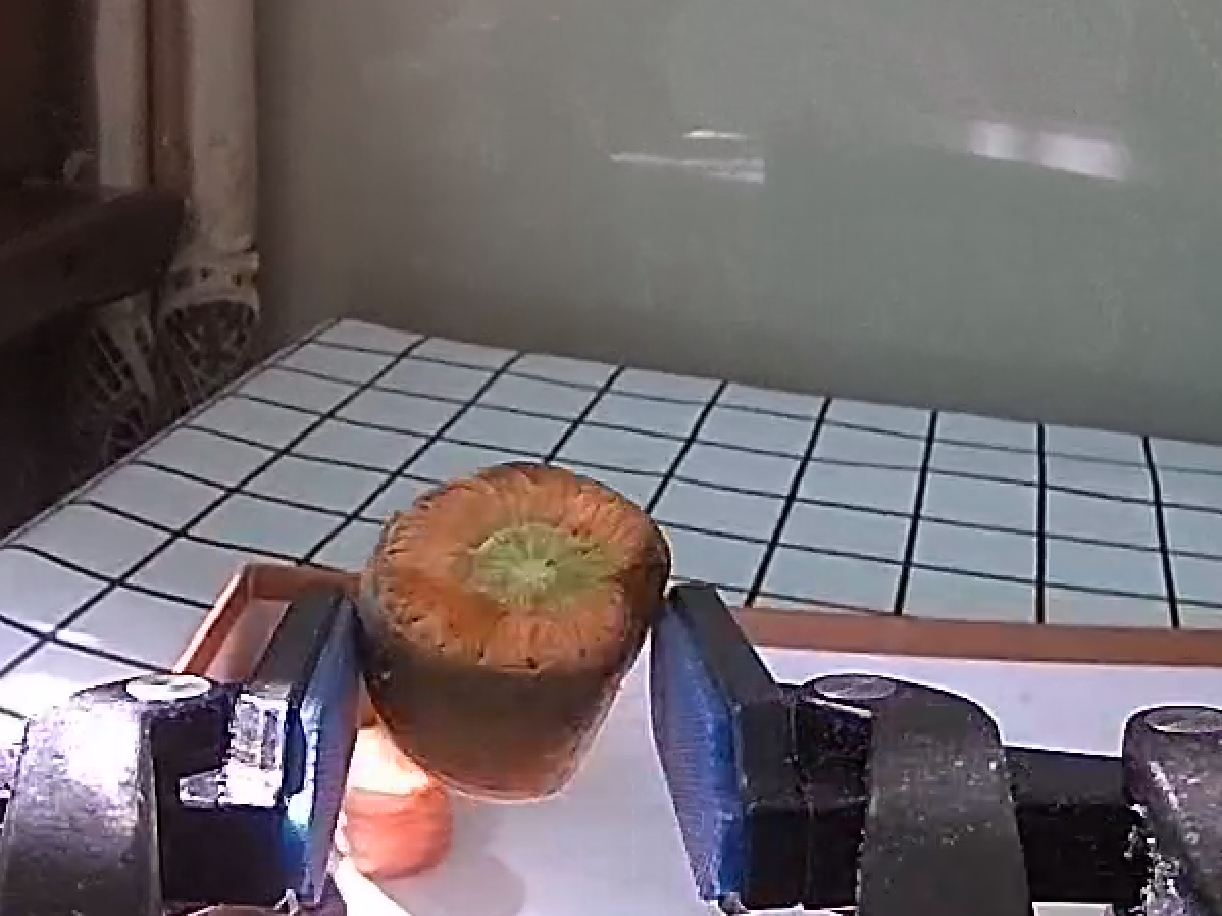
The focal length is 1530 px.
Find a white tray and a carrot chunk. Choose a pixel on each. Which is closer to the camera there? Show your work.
White tray: pixel (1104, 647), depth: about 37.0 cm
Carrot chunk: pixel (517, 643), depth: about 14.0 cm
Depths: 14.0 < 37.0
Closer to the camera: carrot chunk
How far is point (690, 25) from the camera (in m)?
0.689
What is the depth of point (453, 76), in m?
0.731
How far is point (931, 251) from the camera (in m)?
0.672
